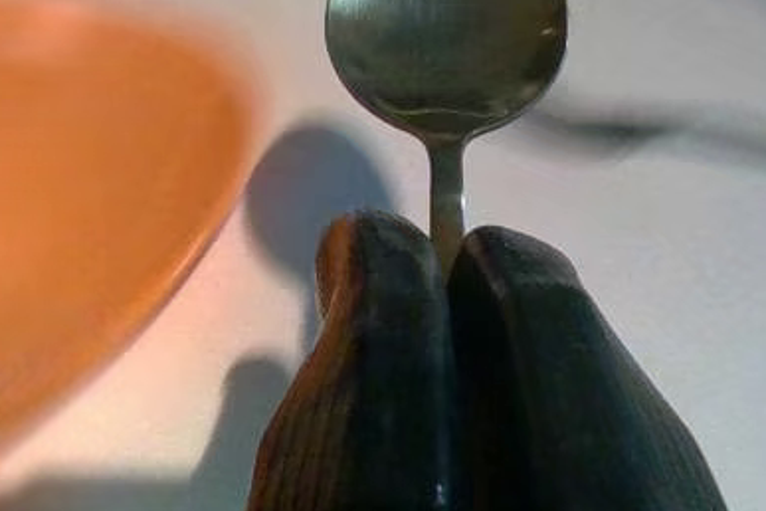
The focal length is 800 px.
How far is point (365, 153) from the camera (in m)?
0.244
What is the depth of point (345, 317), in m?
0.074
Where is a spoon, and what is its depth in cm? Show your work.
Location: (448, 14)
Edges: (372, 110), (565, 5)
Apparent size = sqrt((565 - 372)**2 + (110 - 5)**2) = 220 px
True size ~ 3.9 cm
Depth = focal length * true size / apparent size = 800 * 3.9 / 220 = 14.2 cm
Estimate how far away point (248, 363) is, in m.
0.174
